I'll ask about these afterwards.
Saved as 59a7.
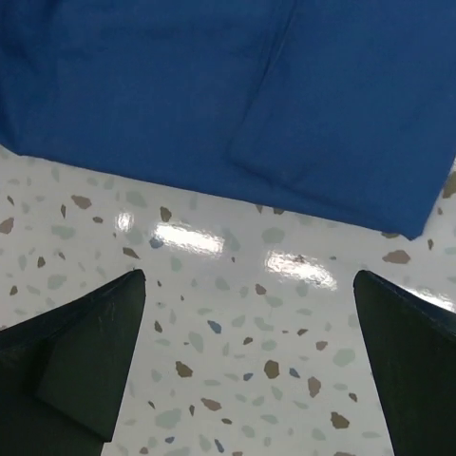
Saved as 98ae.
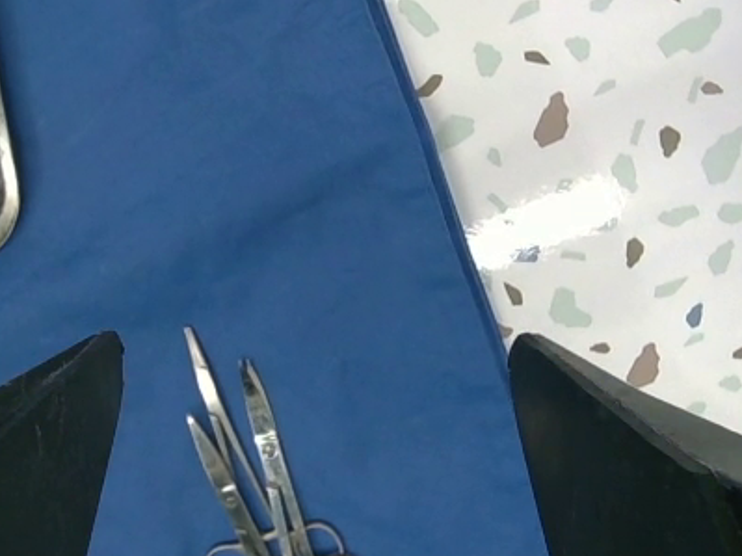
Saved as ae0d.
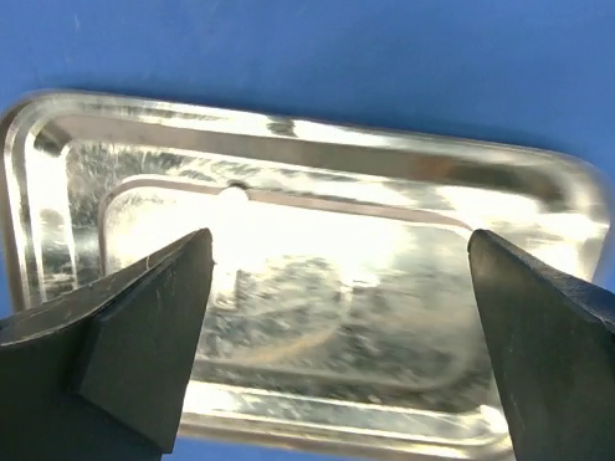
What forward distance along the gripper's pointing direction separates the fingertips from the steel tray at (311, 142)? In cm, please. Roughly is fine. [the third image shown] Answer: Estimated 5 cm.
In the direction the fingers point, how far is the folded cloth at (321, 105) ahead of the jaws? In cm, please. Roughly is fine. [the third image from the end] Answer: 16 cm in the pointing direction.
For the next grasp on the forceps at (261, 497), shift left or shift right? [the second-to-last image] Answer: The forceps at (261, 497)? left.
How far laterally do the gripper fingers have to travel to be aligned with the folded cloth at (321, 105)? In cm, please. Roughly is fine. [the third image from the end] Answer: 5 cm right, more or less.
